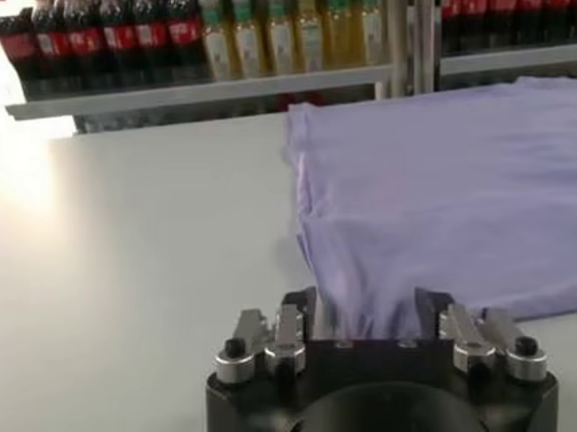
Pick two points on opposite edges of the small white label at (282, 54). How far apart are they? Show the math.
Physical size ≈ 10.7 cm
Edges: (279, 26), (285, 73)
Apparent size = sqrt((285 - 279)^2 + (73 - 26)^2) = 47 px
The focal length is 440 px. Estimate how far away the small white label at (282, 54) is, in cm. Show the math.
Depth = focal length * physical size / apparent size = 440 * 10.7 / 47 = 100.2 cm
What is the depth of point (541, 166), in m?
0.374
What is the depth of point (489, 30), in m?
1.088
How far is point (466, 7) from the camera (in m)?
1.049
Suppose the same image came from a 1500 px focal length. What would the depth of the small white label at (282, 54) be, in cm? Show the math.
Depth = focal length * physical size / apparent size = 1500 * 10.7 / 47 = 341.5 cm
